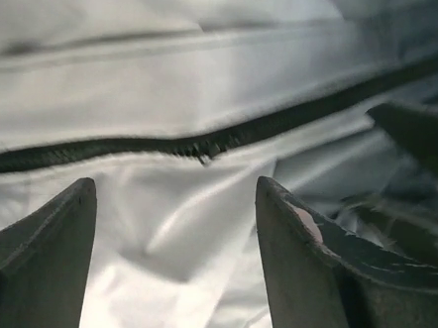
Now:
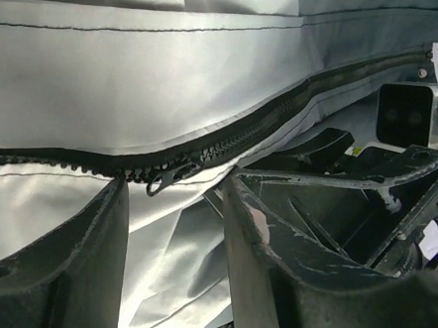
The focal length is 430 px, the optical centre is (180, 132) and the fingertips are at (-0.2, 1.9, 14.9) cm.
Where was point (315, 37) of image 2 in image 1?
[380, 34]
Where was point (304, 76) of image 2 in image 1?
[369, 69]
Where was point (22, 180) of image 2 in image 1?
[122, 166]
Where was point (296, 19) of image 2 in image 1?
[343, 23]
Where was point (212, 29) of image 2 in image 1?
[232, 43]
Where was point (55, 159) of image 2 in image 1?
[137, 147]
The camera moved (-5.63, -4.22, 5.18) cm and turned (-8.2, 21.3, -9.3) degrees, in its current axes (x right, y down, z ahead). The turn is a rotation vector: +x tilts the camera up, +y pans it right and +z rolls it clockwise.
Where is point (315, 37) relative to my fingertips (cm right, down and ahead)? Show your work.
Same point in image 1: (380, 34)
Lens distortion: small
With the camera's turn undone = (380, 34) rotated by (8.2, -21.3, 9.3) degrees = (228, -1)
Shift in x = 228 - 315 = -87 px
Pixels from centre = 228 - 180 = 48 px
Depth = (focal length · move right - pixels from centre · move ahead) / shift = (430 · (-5.63) - 48 · 5.18) / (-87) = (-2420.9 - 248.64) / (-87) = -2669.54 / (-87) = 30.7 cm
Right of the camera = (x - centre x) · depth / focal length = (315 - 180) · 30.7 / 430 = 9.6 cm
Down from the camera = (y - centre y) · depth / focal length = (37 - 132) · 30.7 / 430 = -6.8 cm
Offset = (right, down, depth) - fingertips = (9.6, -6.8, 30.7) - (-0.2, 1.9, 14.9) = (9.8, -8.7, 15.8) cm
Would closing now pinch that exact spot? no
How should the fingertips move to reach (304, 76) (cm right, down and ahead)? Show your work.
Same point in image 1: (369, 69)
Lens distortion: small
With the camera's turn undone = (369, 69) rotated by (8.2, -21.3, 9.3) degrees = (213, 30)
Shift in x = 213 - 304 = -91 px
Pixels from centre = 213 - 180 = 33 px
Depth = (focal length · move right - pixels from centre · move ahead) / shift = (430 · (-5.63) - 33 · 5.18) / (-91) = (-2420.9 - 170.94) / (-91) = -2591.84 / (-91) = 28.5 cm
Right of the camera = (x - centre x) · depth / focal length = (304 - 180) · 28.5 / 430 = 8.2 cm
Down from the camera = (y - centre y) · depth / focal length = (76 - 132) · 28.5 / 430 = -3.7 cm
Offset = (right, down, depth) - fingertips = (8.2, -3.7, 28.5) - (-0.2, 1.9, 14.9) = (8.4, -5.6, 13.6) cm
Would closing now pinch that exact spot? no
